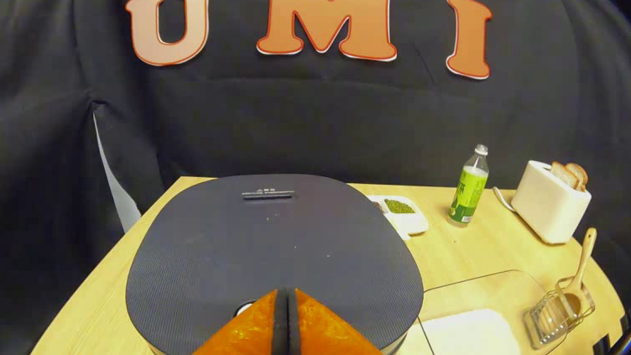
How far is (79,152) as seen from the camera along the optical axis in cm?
62.6

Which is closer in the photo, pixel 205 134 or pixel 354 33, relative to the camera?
pixel 354 33

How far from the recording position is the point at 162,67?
0.639m

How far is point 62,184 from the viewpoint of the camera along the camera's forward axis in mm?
557

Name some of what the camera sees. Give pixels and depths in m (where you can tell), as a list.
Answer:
- rice cooker (271,252): 0.182 m
- clear container (482,331)
- holder (555,310)

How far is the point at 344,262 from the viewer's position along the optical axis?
180 millimetres

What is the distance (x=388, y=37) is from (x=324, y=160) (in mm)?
433

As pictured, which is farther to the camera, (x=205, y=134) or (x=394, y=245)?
(x=205, y=134)

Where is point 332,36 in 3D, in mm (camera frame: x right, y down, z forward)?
(57, -416, 610)

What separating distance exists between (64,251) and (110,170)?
1.302 ft

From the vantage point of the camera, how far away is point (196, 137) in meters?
0.743

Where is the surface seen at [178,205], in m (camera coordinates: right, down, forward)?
(-0.122, 0.028, 0.216)

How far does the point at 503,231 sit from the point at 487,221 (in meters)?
0.056

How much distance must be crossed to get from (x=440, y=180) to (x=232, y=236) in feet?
2.444

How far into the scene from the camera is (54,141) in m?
0.505

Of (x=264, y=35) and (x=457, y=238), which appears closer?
(x=457, y=238)

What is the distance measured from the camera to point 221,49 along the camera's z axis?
2.035 ft

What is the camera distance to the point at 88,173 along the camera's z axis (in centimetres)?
68.5
